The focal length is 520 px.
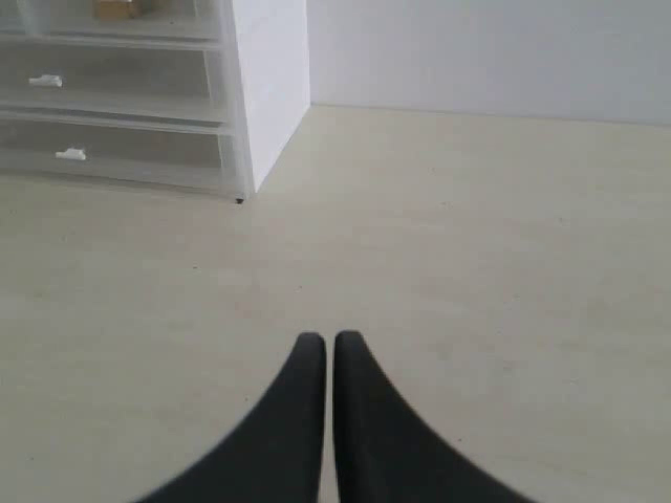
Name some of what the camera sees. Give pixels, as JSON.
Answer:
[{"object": "yellow sponge", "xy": [112, 9]}]

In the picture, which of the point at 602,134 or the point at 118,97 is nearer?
the point at 118,97

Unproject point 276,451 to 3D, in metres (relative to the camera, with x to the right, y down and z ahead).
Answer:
(-0.008, 0.030, 0.071)

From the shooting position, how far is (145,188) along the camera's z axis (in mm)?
514

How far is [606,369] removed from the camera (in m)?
0.326

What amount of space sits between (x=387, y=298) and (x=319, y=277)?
0.185 ft

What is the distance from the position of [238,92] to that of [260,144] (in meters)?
0.070

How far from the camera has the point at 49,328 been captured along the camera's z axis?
361mm

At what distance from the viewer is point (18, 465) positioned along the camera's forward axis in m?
0.279

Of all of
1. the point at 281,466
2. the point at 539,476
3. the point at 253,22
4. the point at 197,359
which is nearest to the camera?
the point at 281,466

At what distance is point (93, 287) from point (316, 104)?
396mm

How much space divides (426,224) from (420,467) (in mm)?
399

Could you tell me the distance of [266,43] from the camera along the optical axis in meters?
0.490

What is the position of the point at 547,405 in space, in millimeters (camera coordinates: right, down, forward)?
(125, 103, 306)

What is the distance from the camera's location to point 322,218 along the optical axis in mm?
469

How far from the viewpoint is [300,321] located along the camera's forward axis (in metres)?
0.364

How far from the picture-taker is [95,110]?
1.563ft

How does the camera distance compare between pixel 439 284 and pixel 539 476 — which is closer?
pixel 539 476
